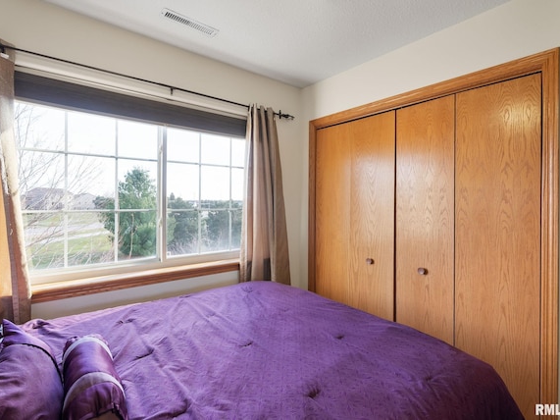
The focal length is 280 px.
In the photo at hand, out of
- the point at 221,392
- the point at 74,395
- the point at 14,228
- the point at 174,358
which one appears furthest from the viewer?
the point at 14,228

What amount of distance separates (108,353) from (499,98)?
2.39 metres

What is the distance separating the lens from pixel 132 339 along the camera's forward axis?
4.08 feet

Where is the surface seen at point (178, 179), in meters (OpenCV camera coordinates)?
(-0.84, -0.25, 2.26)

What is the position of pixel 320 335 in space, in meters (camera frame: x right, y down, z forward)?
(0.19, 0.59, 1.32)

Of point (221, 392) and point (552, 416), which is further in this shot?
point (552, 416)

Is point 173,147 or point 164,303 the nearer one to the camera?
point 164,303

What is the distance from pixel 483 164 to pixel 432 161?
292mm

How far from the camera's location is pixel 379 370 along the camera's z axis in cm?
105

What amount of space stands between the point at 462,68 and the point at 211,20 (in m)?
1.63

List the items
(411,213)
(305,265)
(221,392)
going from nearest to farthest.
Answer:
(221,392)
(411,213)
(305,265)

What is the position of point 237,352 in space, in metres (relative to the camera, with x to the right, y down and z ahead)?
(-0.18, 0.60, 1.16)

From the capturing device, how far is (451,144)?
6.27 ft

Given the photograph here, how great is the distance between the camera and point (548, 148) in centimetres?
154

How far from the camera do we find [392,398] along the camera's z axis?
2.96 feet

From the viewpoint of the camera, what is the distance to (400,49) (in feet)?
7.01

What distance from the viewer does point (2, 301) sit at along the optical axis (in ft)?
4.74

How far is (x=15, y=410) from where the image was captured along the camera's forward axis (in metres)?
0.61

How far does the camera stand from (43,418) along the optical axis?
2.14 ft

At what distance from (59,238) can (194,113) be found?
132 centimetres

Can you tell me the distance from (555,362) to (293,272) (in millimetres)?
1913

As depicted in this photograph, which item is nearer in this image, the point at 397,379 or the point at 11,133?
the point at 397,379

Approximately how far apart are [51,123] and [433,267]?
272 centimetres
